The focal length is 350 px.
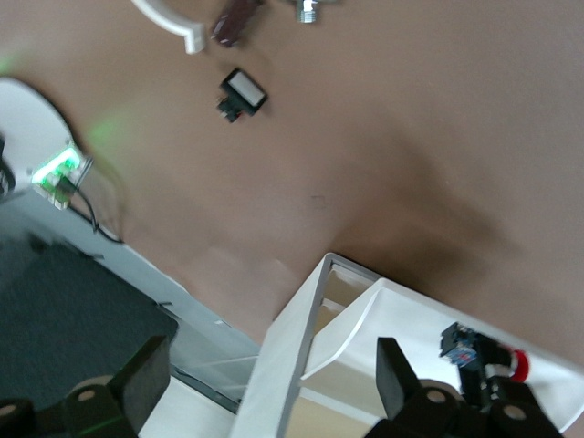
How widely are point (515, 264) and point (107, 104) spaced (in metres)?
0.629

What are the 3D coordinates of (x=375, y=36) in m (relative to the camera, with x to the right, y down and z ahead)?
(0.079, -0.182, 0.342)

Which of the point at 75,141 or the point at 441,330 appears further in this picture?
the point at 75,141

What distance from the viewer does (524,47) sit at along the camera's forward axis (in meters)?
0.311

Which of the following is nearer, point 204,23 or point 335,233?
point 204,23

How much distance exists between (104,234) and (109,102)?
0.383 m

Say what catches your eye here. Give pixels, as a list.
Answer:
- button (520, 367)
- open drawer (403, 344)

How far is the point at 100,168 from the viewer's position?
0.632m

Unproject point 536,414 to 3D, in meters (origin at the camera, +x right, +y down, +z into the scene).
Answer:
(0.066, 0.052, 0.095)

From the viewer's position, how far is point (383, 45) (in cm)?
34.6

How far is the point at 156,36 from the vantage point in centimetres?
41.7

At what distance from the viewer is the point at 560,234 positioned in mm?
433

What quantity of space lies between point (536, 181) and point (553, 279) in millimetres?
179

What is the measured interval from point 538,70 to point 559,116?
0.176ft

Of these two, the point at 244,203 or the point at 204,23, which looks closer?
the point at 204,23

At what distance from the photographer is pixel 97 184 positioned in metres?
0.670

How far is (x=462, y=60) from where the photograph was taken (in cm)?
33.4

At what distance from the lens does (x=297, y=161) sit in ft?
1.577
